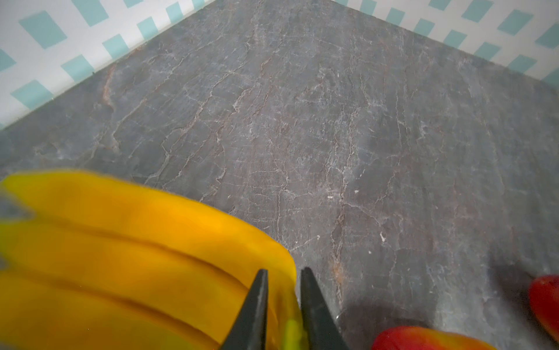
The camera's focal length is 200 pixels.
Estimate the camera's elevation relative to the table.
Approximately 7.4 inches
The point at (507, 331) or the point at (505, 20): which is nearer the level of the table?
The point at (507, 331)
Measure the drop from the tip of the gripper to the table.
Approximately 3.2 inches
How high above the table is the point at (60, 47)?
Approximately 0.7 inches
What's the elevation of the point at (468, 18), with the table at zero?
Approximately 1.0 inches
